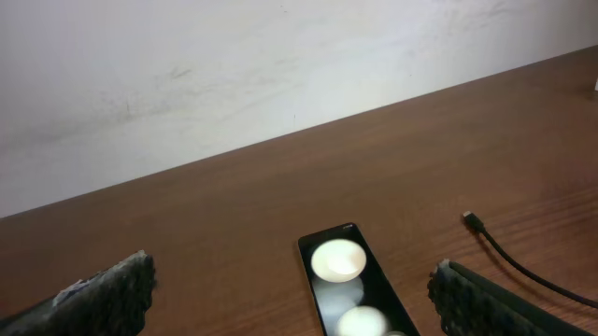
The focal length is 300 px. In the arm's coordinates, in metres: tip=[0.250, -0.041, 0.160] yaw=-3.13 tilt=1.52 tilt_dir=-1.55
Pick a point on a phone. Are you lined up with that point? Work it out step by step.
Phone: at (360, 308)
Where the gripper would land, going straight down: below the picture
Gap right in the picture ≈ 0.016 m
Gap up in the picture ≈ 0.106 m
Picture right, in the arm's axes = (cos(yaw), sin(yaw)) = (cos(-3.13), sin(-3.13)) = (-1.000, -0.012)
Picture up, in the arm's axes = (-sin(yaw), cos(yaw)) = (0.012, -1.000)
Move = gap right × picture right + gap up × picture up = 0.016 × (-1.000, -0.012) + 0.106 × (0.012, -1.000) = (-0.015, -0.106) m
Goal = tip + move = (0.250, -0.041) + (-0.015, -0.106) = (0.235, -0.147) m
Length of the move = √((-0.015)² + (-0.106)²) = 0.107 m
Lined up (within 0.02 m)? 0.107 ≥ 0.02, so no
